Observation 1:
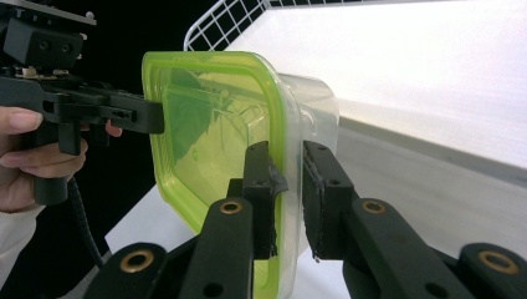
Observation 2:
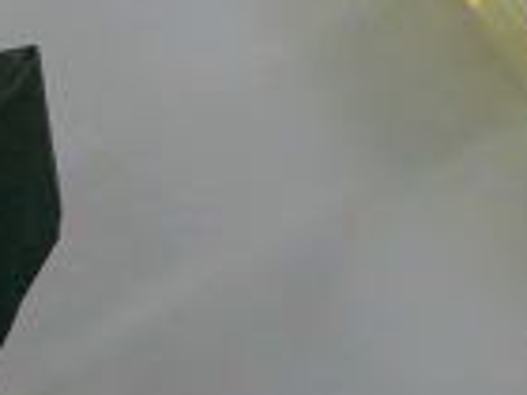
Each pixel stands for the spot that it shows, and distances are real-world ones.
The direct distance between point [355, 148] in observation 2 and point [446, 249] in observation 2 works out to 3.0cm.
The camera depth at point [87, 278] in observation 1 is 126.9cm.
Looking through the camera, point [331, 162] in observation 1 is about 8.7cm away.
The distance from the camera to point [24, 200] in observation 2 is 9.7cm.
